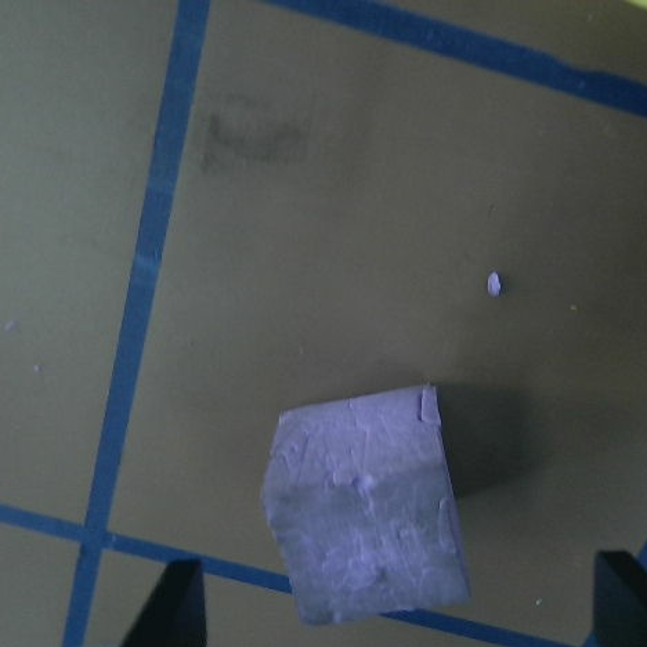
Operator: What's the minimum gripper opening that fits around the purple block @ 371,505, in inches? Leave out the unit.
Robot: 2.6
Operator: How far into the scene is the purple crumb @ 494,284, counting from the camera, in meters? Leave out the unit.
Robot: 0.244
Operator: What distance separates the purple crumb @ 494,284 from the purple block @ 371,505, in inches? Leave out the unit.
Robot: 3.7
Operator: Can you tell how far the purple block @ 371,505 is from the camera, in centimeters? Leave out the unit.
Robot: 22.1
